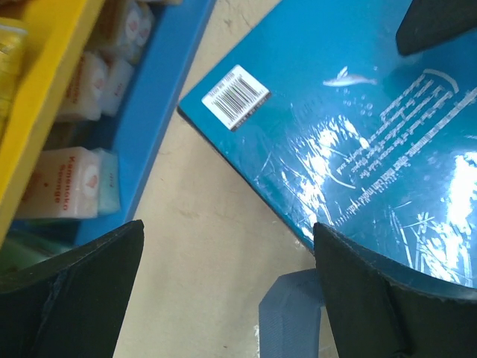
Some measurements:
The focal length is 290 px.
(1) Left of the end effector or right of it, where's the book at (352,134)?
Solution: right
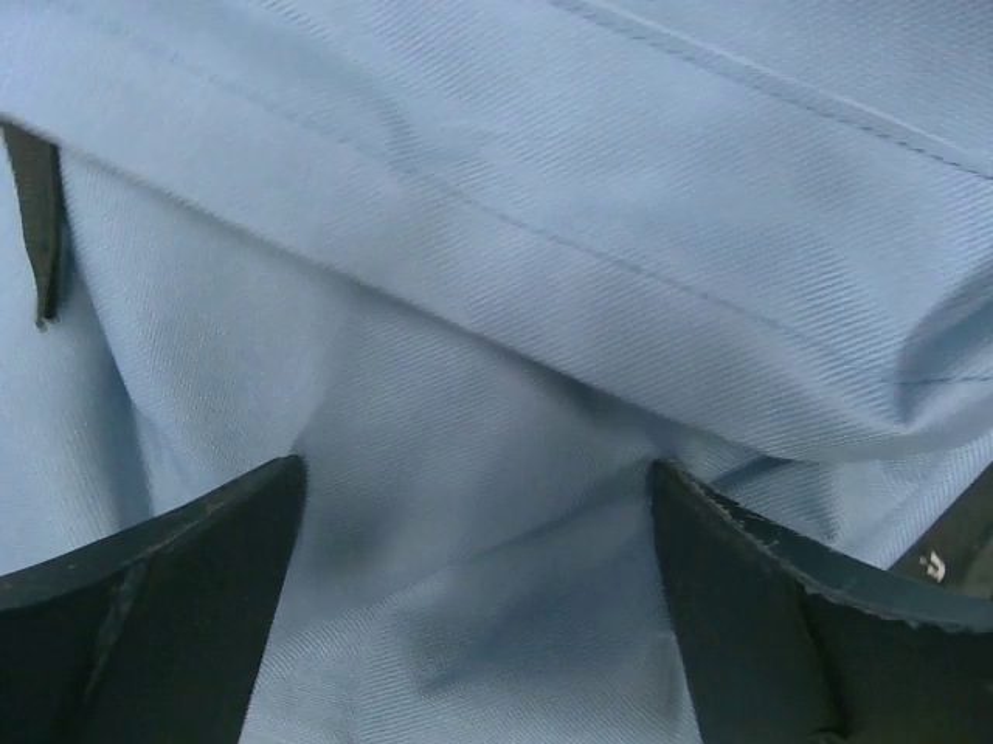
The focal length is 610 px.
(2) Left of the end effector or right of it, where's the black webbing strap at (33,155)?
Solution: left
